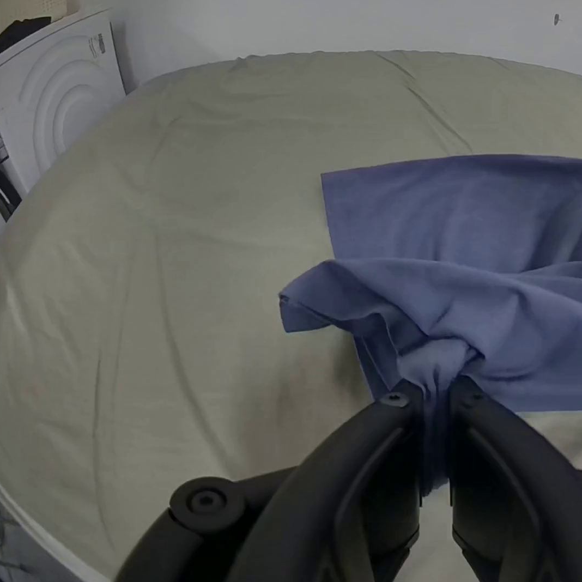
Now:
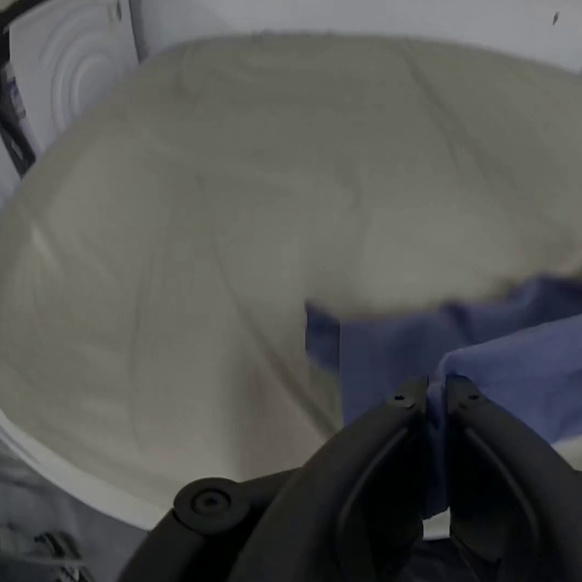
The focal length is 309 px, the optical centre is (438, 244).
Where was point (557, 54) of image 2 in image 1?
[561, 58]
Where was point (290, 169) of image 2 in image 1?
[262, 220]
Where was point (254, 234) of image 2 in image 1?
[218, 312]
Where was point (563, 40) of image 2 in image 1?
[565, 43]
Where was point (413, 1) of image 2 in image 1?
[405, 13]
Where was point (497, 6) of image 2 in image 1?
[494, 11]
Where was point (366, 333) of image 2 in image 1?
hidden
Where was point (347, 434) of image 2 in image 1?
on the gripper
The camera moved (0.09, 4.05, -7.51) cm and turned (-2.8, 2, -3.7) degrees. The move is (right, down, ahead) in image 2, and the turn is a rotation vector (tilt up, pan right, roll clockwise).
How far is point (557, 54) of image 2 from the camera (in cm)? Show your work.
In image 1: (561, 58)
Lens distortion: too large to triangulate
Depth ~ 107.7 cm
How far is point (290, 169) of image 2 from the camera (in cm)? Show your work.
In image 1: (262, 220)
Lens distortion: too large to triangulate
Depth ~ 32.6 cm
